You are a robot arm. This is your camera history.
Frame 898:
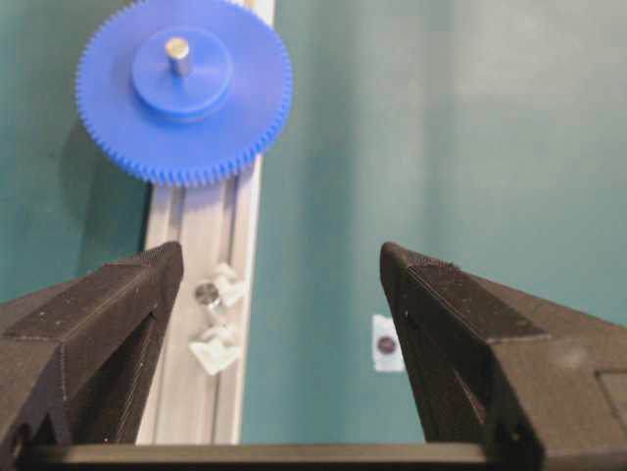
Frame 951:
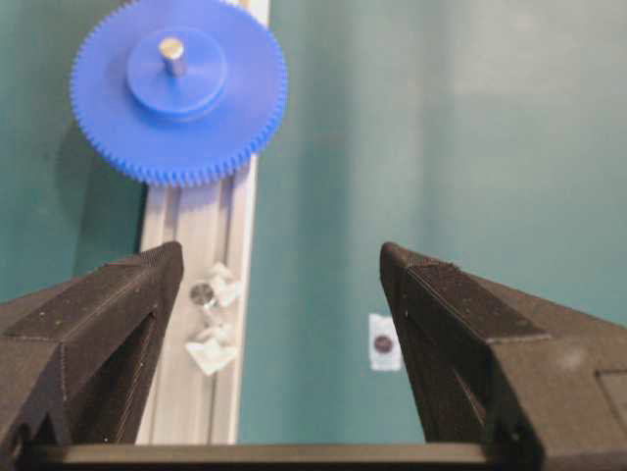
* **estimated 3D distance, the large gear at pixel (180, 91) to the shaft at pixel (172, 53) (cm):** 2.1
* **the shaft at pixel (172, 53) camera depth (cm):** 31.7
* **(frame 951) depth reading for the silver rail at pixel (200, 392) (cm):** 32.5
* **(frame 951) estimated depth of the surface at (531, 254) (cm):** 37.8
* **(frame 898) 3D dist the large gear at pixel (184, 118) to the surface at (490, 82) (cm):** 20.9
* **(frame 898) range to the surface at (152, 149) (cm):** 33.2
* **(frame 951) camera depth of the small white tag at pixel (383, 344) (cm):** 35.3
